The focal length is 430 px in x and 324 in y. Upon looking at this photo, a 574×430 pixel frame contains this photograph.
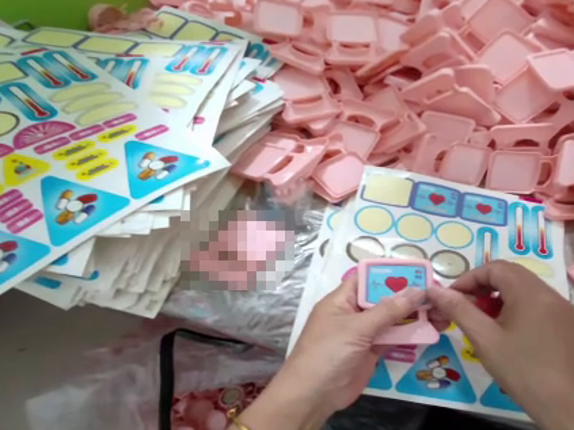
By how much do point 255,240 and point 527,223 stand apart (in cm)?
26.8

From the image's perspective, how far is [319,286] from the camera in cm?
37.6

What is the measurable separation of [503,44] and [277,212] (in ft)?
1.036

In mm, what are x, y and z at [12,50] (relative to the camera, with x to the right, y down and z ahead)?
(-252, -203, 437)

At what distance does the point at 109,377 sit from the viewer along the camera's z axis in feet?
1.712

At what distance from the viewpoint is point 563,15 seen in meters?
0.416

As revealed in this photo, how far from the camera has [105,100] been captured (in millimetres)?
375

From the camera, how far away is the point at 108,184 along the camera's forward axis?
12.58 inches

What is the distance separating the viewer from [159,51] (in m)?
0.453

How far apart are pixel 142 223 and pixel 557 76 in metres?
0.401

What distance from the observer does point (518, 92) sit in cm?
41.0

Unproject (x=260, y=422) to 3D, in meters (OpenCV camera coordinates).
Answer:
(-0.015, 0.166, 0.261)

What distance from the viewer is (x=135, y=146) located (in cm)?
33.8

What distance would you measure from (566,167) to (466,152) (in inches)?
3.88

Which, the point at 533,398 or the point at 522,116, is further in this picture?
the point at 522,116

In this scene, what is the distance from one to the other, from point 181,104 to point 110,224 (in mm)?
150

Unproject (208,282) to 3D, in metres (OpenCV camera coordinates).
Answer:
(-0.067, 0.079, 0.387)

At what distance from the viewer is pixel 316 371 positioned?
0.266 meters

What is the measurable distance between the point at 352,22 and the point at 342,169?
0.719 ft
